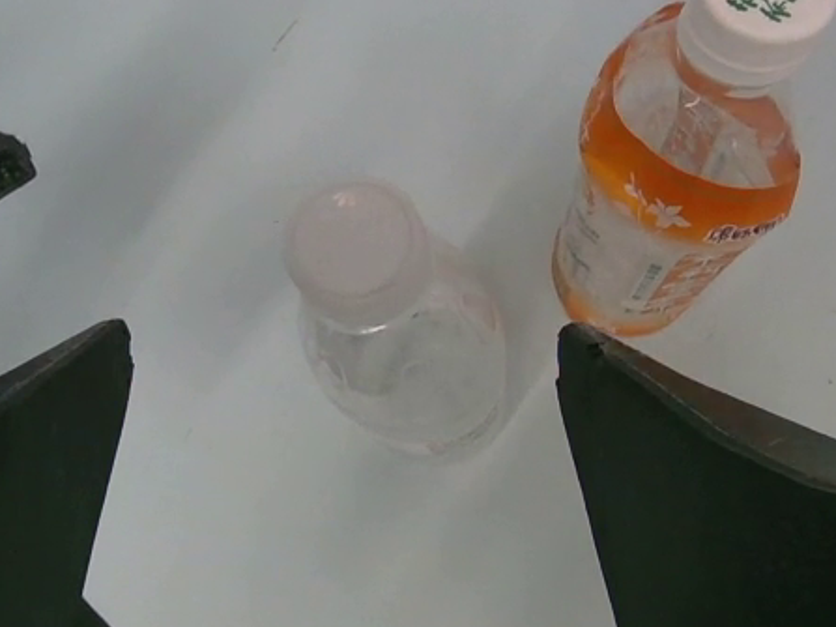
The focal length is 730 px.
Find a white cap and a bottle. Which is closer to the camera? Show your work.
White cap: pixel (760, 8), depth ~ 16.2 cm
Bottle: pixel (689, 174), depth ~ 19.8 cm
Compare the depths: 16.2 < 19.8
Answer: white cap
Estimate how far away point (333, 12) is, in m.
0.453
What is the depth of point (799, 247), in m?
0.354
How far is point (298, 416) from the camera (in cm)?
37.7
